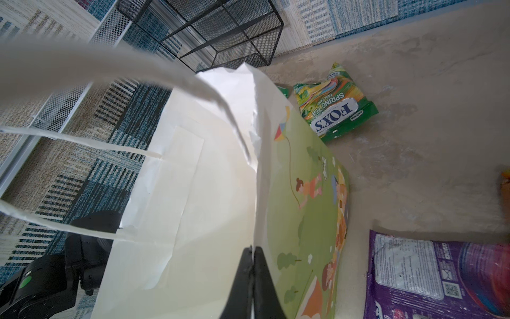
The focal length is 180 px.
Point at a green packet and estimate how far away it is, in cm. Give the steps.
Location: (335, 106)
Edge pixels: (322, 82), (349, 130)
Size in the image = sqrt((349 - 322)^2 + (130 - 82)^2) = 55 px
Physical size ≈ 10.8 cm
Distance from the camera = focal length * physical size / size in the image = 180 * 10.8 / 55 = 35.3 cm
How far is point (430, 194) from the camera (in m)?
0.244
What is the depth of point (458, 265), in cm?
19.0
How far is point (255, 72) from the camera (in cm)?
12.0
